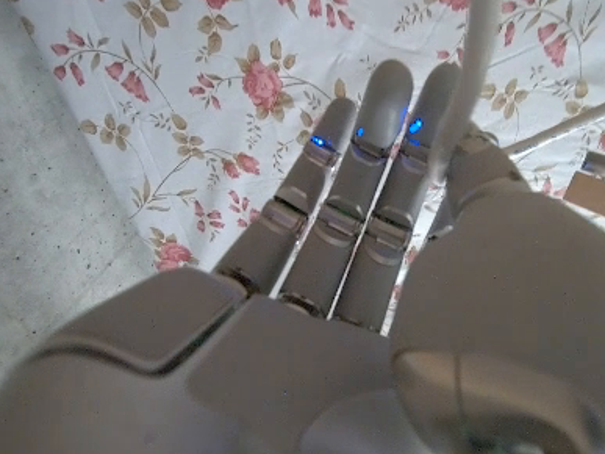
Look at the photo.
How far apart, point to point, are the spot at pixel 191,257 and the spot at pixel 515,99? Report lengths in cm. 61.1 cm or so.
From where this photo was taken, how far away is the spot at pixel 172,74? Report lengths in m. It's 0.545 m away.
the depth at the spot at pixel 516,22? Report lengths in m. Close to 0.423 m.
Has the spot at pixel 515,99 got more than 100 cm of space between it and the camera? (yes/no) No.
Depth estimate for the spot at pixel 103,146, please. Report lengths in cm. Around 61.4 cm.
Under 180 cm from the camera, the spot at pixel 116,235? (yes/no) Yes.
